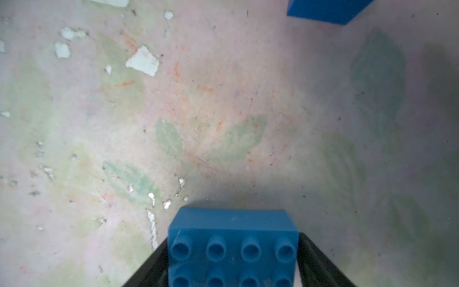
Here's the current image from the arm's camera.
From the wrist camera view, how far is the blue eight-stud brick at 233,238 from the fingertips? 0.022 meters
